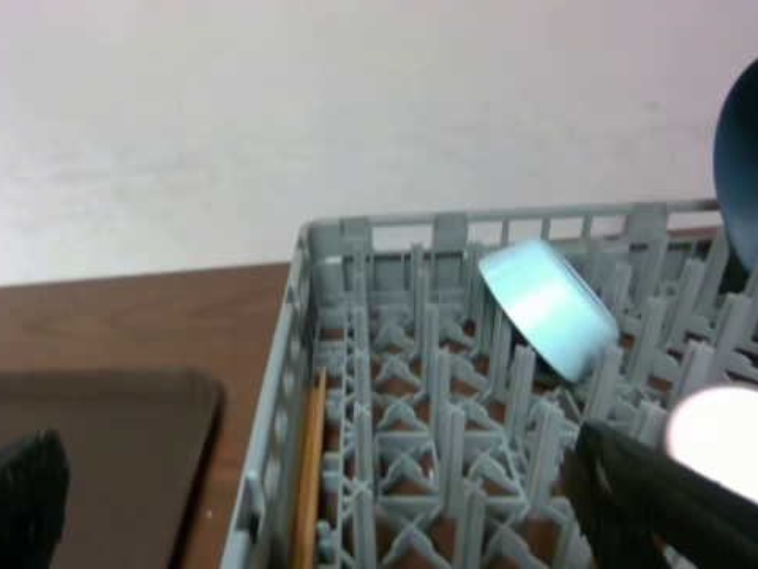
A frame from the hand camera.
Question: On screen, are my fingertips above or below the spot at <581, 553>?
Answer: above

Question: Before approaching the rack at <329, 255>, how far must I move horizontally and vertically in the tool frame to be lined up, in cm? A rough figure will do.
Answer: right 2 and down 12

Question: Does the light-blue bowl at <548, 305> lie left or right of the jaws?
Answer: right

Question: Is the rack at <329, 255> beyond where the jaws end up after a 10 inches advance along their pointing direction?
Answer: yes

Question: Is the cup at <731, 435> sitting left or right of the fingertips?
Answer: right

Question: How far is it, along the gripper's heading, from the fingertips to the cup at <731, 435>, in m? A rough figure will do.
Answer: 0.13

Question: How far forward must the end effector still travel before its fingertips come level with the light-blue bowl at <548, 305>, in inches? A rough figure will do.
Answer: 10

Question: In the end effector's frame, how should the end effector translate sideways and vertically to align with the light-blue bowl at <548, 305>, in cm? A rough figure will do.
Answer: right 17 and down 9

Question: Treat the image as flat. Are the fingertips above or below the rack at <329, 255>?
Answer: below

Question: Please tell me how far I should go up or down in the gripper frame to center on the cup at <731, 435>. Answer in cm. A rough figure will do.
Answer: down 10

